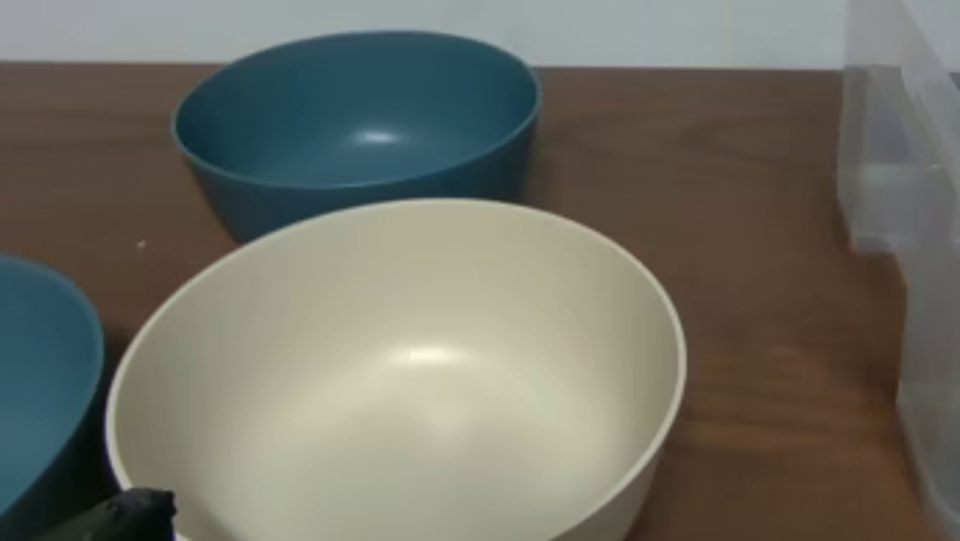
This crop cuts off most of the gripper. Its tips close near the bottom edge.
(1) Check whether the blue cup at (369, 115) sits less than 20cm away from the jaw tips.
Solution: nope
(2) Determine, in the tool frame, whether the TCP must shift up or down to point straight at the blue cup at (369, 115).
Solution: down
